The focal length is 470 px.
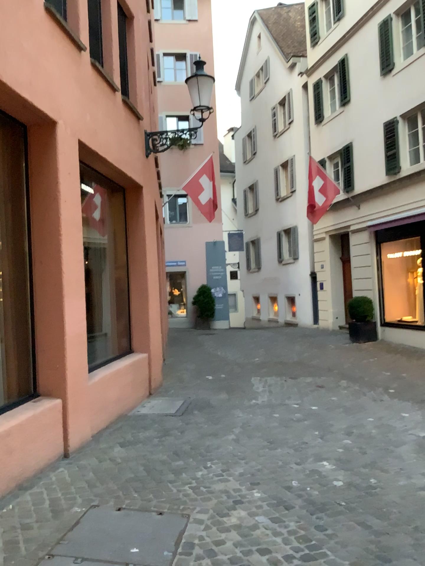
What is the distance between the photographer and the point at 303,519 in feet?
10.5

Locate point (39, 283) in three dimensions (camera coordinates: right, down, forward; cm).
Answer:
(-163, 6, 452)

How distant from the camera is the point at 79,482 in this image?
12.3 ft

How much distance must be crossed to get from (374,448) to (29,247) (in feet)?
12.9

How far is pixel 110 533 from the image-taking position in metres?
2.95

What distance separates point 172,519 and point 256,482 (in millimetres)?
899

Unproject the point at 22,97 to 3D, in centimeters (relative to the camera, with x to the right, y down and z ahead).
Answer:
(-154, -146, 387)

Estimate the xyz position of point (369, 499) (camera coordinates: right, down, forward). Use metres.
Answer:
(1.18, 1.67, 3.55)

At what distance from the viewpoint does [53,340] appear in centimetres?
447

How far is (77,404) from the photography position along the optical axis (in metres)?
4.64

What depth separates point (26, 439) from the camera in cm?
370

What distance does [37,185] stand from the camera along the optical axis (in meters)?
4.55

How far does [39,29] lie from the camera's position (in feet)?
14.0

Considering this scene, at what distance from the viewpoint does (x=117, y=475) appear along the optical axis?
390 cm
